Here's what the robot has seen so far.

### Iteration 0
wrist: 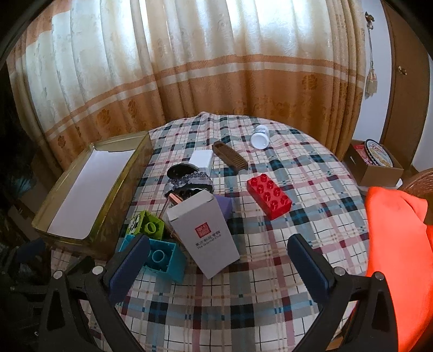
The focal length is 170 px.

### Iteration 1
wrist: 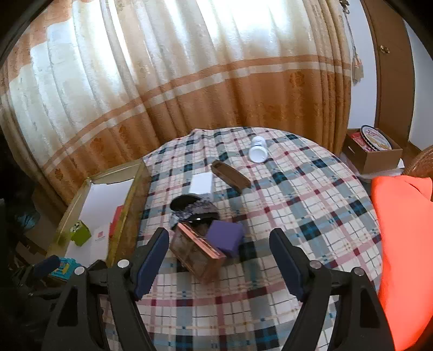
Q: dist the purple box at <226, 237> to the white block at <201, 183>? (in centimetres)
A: 11.2cm

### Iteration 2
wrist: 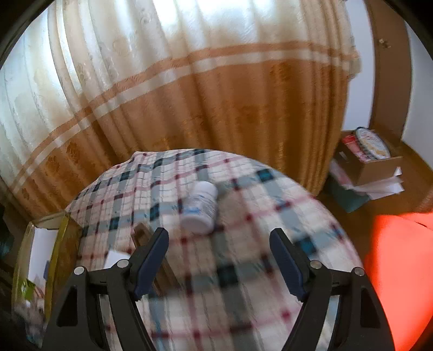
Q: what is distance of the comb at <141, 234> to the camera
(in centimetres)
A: 18.2cm
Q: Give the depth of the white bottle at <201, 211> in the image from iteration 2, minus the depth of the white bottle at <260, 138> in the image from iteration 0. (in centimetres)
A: -12.8cm
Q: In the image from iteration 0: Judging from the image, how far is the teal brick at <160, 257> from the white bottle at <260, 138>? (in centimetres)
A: 25.7cm
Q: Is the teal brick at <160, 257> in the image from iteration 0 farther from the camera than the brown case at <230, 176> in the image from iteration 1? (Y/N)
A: N
